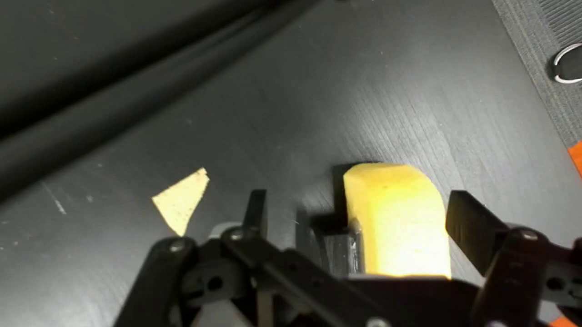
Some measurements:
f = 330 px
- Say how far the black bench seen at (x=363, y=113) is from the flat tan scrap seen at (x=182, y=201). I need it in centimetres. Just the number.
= 16.6
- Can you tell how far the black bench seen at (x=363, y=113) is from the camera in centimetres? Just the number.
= 27.8
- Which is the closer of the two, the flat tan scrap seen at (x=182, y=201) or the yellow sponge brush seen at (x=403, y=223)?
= yellow sponge brush
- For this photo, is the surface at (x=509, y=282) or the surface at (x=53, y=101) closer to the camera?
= surface at (x=509, y=282)
